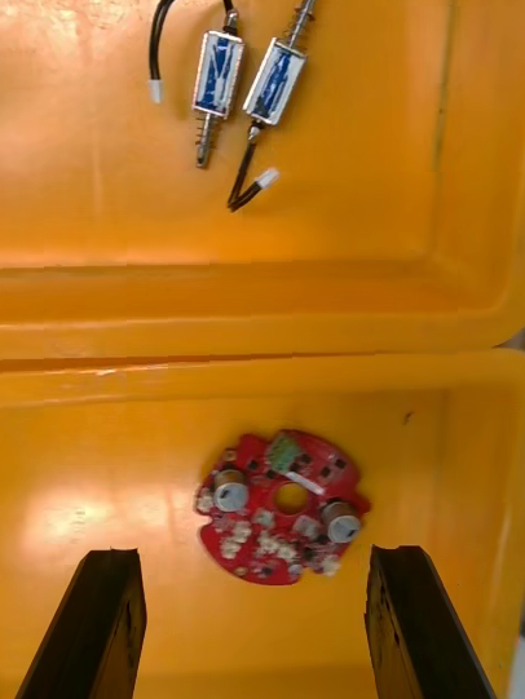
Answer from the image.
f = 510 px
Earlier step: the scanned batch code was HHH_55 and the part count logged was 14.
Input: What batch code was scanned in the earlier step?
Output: The scanned batch code was HHH_55.
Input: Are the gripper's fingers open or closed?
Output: The gripper's fingers are open, with a wide gap between them.
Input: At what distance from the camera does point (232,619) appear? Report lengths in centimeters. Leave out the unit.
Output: 31.9
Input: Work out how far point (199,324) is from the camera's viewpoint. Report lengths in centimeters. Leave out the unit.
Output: 18.1
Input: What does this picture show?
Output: It shows a gripper over two orange-yellow bins, one with a red circuit board and the other with two small wired parts that have springs.
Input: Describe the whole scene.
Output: Two orange-yellow plastic bins sit next to each other, seen from above. The upper one holds two small metal and blue parts with springs and black wires, and the lower one holds a roundish red circuit board. Two dark gripper fingers reach in from the bottom of the view.
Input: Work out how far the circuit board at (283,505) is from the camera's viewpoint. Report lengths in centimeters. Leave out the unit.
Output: 28.2
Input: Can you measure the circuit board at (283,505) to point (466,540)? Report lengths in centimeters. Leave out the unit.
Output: 9.4
